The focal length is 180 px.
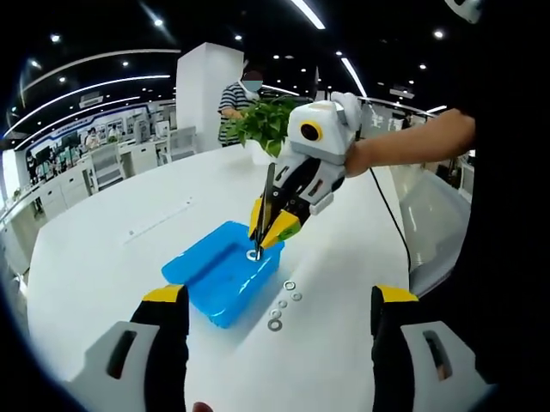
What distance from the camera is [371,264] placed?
1.003 feet

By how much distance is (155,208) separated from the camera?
0.46 meters

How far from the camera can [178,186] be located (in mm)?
616

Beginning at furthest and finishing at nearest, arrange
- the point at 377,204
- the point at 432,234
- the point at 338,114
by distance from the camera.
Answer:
the point at 377,204
the point at 432,234
the point at 338,114

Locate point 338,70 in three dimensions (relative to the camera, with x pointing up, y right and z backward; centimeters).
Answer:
(366.2, 160.0, -368.0)

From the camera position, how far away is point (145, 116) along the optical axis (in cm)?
372.3

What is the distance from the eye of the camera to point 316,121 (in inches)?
6.73

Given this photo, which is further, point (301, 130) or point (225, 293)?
point (225, 293)

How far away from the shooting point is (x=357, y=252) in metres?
0.34

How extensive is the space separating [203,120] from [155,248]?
122.31 inches

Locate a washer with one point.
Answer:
[253, 257]

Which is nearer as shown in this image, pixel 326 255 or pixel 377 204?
pixel 326 255

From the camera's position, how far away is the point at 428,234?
12.29 inches

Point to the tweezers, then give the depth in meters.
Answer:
[265, 202], 0.209 meters

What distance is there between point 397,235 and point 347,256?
0.578ft

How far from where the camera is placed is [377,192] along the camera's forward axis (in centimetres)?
62.5

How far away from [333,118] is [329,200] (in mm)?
91

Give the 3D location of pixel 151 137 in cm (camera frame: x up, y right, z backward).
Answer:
(121.5, -223.4, -245.1)

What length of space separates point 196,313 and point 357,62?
5055 mm
